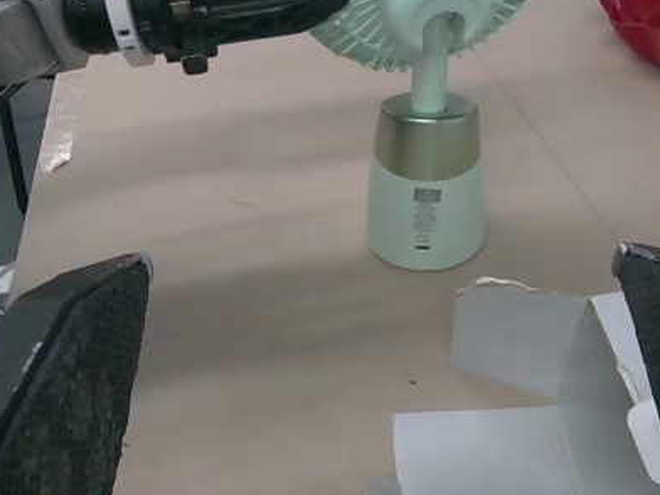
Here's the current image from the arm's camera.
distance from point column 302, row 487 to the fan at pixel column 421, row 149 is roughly 18.2 cm
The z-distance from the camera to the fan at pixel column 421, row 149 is 35.8 cm.
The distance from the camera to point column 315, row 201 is 45.4 cm.
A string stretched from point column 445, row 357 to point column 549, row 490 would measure 8.4 cm.
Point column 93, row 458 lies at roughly 7.6 cm from the camera.
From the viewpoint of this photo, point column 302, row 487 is 31.2 cm away.
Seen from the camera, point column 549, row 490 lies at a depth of 30.4 cm.
